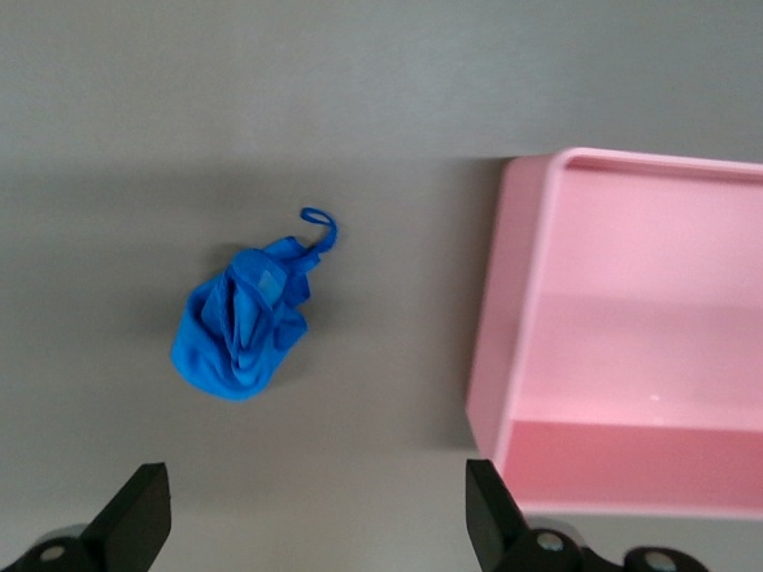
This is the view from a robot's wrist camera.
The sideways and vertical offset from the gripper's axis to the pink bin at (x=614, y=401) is 24.2 cm to the right and 7.0 cm down.
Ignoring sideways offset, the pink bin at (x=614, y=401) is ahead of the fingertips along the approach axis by 26.0 cm.
